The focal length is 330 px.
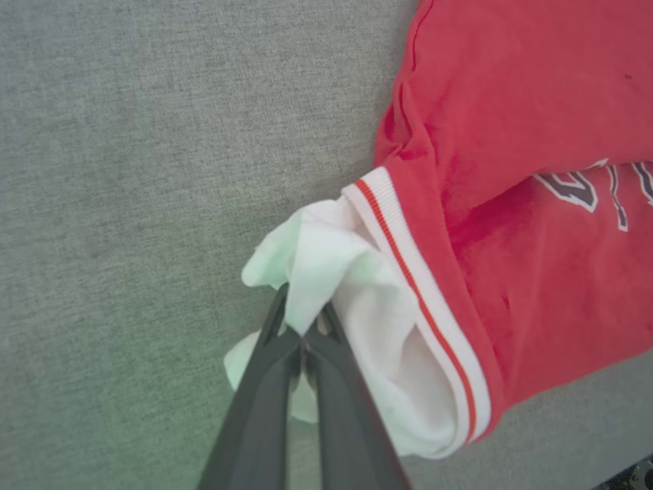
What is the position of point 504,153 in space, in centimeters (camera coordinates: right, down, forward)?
(7.5, -3.9, 14.3)

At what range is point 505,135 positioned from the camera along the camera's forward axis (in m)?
0.145

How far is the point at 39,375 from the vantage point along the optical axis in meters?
0.111

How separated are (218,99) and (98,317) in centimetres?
9.7

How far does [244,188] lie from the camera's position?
0.133m

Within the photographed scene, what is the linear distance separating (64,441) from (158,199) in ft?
0.307

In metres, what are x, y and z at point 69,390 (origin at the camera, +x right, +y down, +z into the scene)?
(-0.092, 0.052, 0.113)

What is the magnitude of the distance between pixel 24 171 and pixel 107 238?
0.040 metres

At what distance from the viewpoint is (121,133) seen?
0.412ft

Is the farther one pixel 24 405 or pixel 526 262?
pixel 526 262

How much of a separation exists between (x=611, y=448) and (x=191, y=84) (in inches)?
10.59

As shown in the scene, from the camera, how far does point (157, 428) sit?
0.118 metres

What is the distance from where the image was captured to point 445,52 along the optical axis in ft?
0.470

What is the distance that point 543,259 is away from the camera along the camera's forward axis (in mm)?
149

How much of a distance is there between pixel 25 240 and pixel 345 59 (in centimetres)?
15.1

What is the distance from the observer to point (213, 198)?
130mm

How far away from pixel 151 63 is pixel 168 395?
13.1cm

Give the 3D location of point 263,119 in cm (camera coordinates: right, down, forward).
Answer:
(-2.7, -5.3, 13.8)

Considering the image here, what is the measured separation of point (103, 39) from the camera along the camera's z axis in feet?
0.406

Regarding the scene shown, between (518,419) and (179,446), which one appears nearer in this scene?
(179,446)
